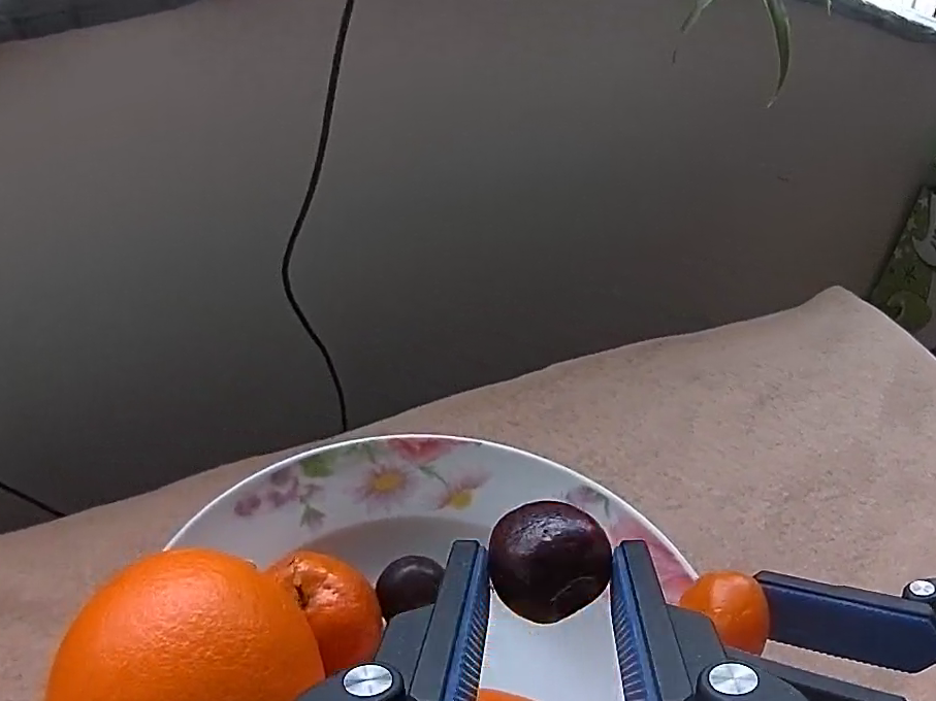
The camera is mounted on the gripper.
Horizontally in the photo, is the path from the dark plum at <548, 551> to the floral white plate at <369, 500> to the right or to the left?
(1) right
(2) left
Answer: (2) left
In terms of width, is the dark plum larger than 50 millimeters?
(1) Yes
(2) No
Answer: (2) No
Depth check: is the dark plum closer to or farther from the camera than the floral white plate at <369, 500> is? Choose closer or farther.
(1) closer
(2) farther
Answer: (1) closer
